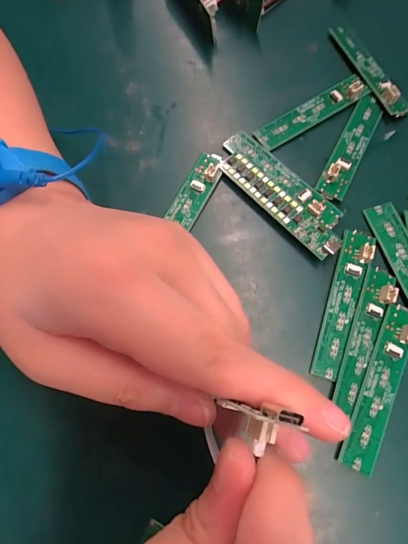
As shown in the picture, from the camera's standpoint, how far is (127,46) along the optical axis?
9.71 inches

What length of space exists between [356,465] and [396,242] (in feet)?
0.391

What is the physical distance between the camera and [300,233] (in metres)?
0.190

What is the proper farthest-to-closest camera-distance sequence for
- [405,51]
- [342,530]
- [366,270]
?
[405,51] → [366,270] → [342,530]

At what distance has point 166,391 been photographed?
0.103m

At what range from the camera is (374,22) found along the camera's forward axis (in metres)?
0.260

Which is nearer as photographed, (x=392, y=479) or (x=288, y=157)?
(x=392, y=479)

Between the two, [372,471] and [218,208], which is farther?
[218,208]

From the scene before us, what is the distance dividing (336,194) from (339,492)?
0.156 metres

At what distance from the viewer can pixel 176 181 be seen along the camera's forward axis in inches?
7.98

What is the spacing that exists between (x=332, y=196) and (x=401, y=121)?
0.252ft

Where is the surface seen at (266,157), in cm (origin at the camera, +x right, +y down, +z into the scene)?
(3.9, -7.1, 20.9)

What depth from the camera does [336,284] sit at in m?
0.184

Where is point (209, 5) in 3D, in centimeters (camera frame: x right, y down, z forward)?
(0.4, -18.1, 22.9)

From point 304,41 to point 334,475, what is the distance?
0.274 metres

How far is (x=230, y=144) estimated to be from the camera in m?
0.213

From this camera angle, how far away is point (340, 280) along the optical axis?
0.185 m

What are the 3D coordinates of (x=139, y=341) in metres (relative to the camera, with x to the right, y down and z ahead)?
(-0.017, 0.018, 0.087)

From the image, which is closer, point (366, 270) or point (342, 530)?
point (342, 530)

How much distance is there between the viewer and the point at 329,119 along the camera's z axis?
0.722 feet

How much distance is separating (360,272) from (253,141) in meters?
0.103

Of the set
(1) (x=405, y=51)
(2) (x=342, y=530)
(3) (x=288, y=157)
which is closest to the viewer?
(2) (x=342, y=530)

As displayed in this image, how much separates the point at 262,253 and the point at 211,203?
4.3 cm
